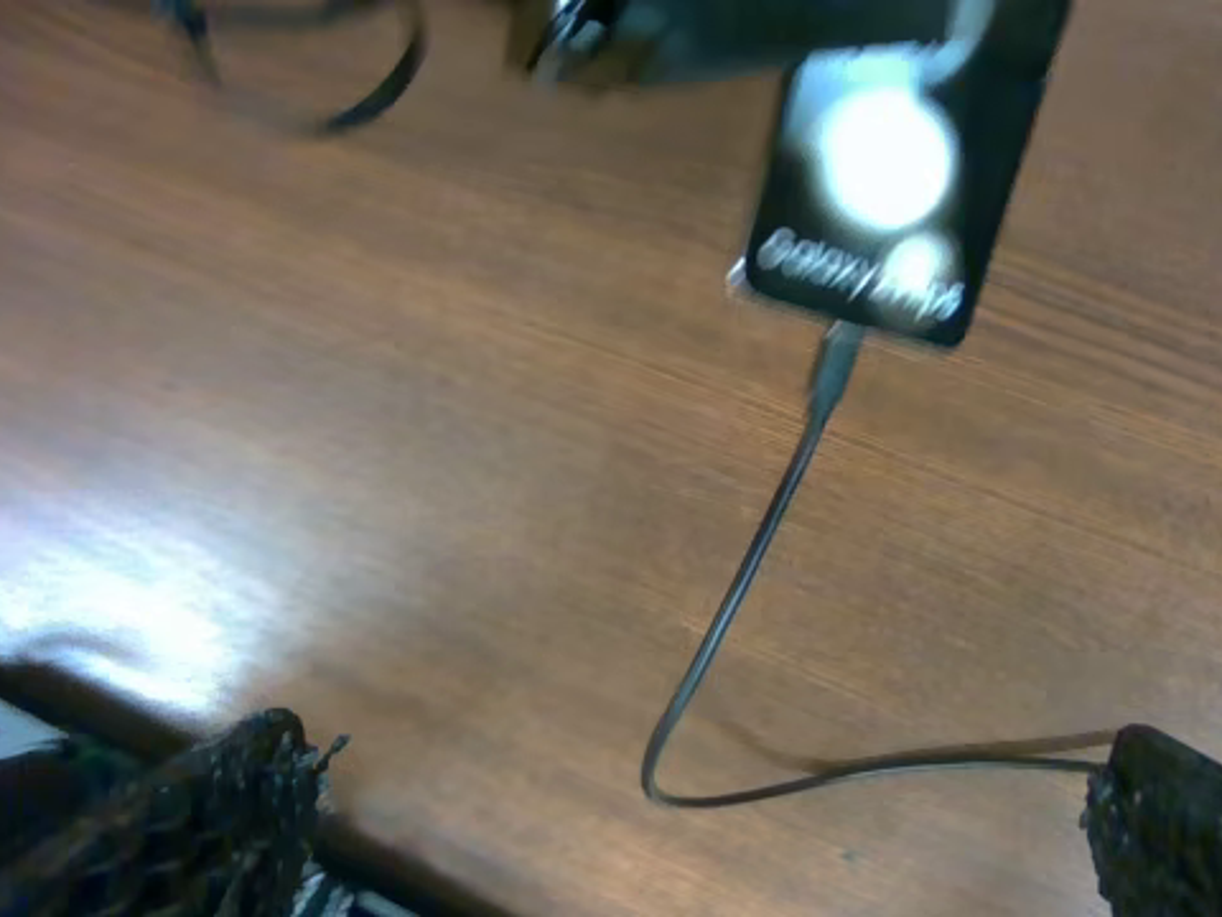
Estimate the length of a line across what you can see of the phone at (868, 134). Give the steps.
True size: about 6.6 cm
Edges: (779, 106), (1014, 180)
Size in pixels = sqrt((1014 - 779)^2 + (180 - 106)^2) = 246 px
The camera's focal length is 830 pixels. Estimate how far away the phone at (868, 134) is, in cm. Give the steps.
Depth = focal length * true size / size in pixels = 830 * 6.6 / 246 = 22.3 cm
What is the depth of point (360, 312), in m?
0.420
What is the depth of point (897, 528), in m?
0.362
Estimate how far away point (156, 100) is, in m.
0.463
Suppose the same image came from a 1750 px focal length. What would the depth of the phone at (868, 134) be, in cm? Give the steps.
Depth = focal length * true size / size in pixels = 1750 * 6.6 / 246 = 47.0 cm
